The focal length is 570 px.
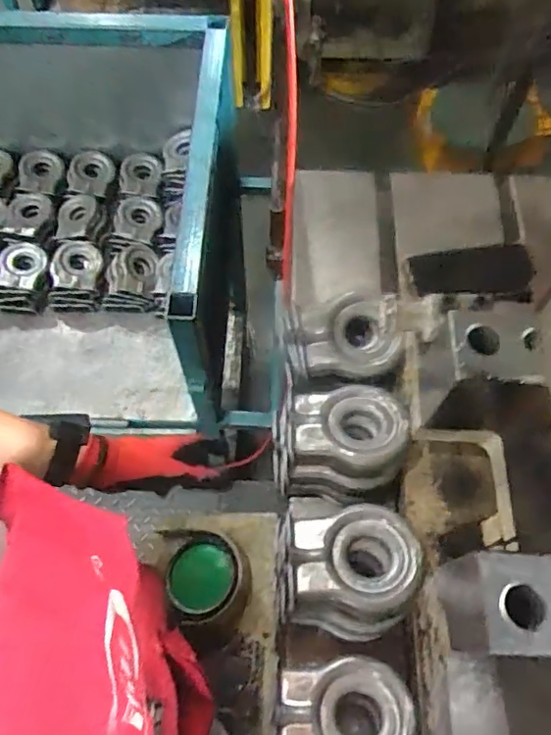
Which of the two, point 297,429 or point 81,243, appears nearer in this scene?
point 297,429

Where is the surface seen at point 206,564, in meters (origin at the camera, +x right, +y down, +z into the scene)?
(-0.077, 0.221, 0.636)

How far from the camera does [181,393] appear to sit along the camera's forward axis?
1.105 meters

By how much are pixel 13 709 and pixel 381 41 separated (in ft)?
8.533

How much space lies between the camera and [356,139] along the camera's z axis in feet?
7.381

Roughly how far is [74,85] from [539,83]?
197.9cm

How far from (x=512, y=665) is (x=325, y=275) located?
48.5 cm

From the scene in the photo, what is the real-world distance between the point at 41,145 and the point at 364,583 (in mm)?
1155

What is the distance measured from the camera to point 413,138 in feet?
7.521

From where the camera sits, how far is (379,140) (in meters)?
2.285

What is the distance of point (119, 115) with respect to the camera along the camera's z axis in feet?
4.383

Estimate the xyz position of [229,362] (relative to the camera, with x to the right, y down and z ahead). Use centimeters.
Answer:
(-13.6, -1.6, 169.6)

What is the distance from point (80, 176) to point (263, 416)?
2.132ft

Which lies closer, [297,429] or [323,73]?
[297,429]

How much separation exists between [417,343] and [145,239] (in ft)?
2.582

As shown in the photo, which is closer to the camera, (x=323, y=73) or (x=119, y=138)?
(x=119, y=138)

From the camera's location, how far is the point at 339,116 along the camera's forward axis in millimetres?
2233

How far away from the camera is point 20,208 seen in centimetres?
117.0

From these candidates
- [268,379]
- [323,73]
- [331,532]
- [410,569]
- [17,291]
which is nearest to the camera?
[410,569]

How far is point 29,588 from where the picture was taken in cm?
26.0

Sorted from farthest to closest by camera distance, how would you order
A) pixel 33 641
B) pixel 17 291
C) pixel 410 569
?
pixel 17 291 > pixel 410 569 > pixel 33 641

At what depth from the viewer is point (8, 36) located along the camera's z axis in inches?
37.89

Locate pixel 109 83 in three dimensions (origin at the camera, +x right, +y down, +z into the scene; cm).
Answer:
(-37.4, -63.9, 128.2)
